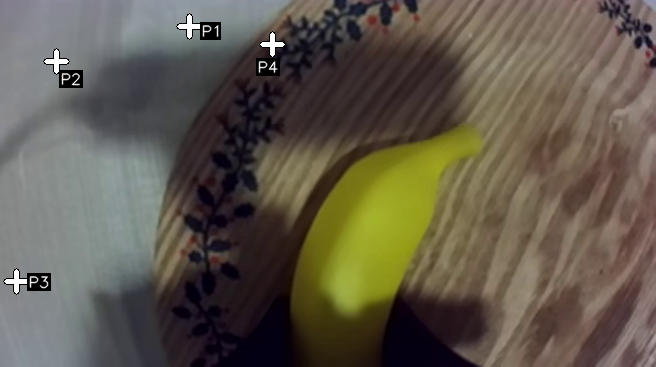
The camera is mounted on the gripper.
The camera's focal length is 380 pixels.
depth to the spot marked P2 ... 15.5 centimetres
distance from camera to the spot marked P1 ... 15.5 centimetres
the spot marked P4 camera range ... 15.5 centimetres
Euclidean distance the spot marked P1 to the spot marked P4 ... 4.1 centimetres
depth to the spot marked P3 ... 16.6 centimetres
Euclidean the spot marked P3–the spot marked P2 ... 13.4 centimetres
